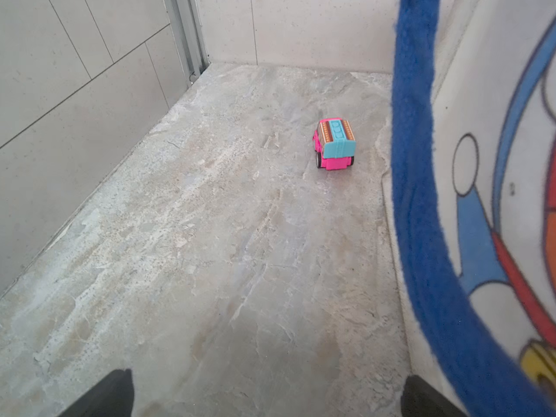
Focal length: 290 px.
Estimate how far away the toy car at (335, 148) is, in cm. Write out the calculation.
Actual span: about 4.0 cm
Opposite edges: (332, 118), (337, 169)
Span in pixels = sqrt((337 - 332)^2 + (169 - 118)^2) = 51 px
Depth = focal length * actual span / span in pixels = 290 * 4.0 / 51 = 22.7 cm
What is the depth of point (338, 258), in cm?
19.5
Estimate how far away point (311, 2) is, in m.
0.36
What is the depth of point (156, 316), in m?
0.18
